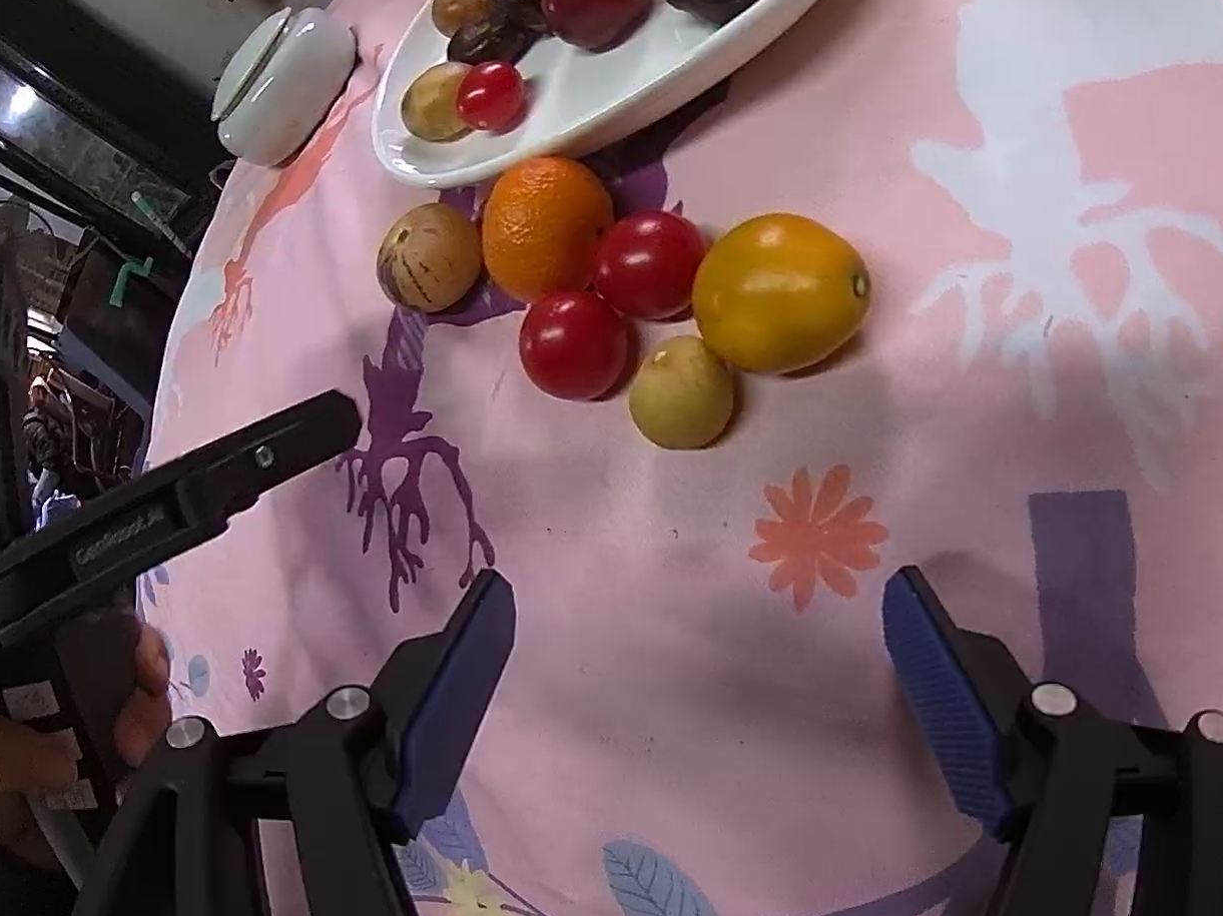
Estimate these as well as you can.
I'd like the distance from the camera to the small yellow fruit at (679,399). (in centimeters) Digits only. 14.3
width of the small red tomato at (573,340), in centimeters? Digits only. 3.1
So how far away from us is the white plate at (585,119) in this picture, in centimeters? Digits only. 16.1
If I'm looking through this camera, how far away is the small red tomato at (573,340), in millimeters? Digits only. 159
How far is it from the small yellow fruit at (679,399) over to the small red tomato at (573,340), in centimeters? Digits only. 3.6
